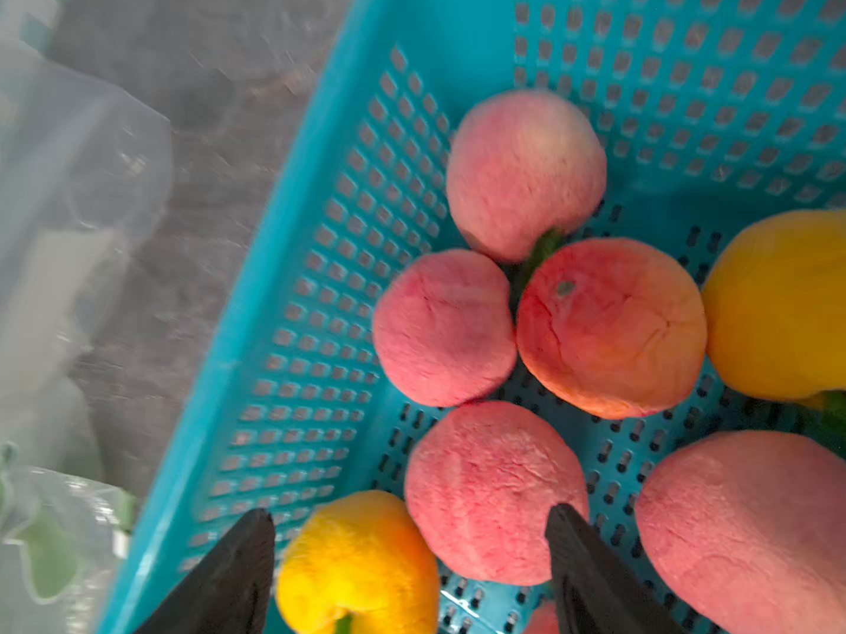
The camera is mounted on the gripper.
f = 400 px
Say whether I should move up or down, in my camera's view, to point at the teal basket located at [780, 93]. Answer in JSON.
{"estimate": "up"}
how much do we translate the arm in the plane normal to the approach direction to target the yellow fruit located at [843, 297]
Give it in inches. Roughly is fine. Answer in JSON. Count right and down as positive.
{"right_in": 5, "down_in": -2}
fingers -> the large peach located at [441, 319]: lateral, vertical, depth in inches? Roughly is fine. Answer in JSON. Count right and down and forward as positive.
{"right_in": 0, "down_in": -1, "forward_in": 3}
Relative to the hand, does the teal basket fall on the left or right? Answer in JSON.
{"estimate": "right"}
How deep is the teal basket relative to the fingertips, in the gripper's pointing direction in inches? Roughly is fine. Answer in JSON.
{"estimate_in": 4}
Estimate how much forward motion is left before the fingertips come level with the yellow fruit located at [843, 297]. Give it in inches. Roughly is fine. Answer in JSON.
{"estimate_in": 2}
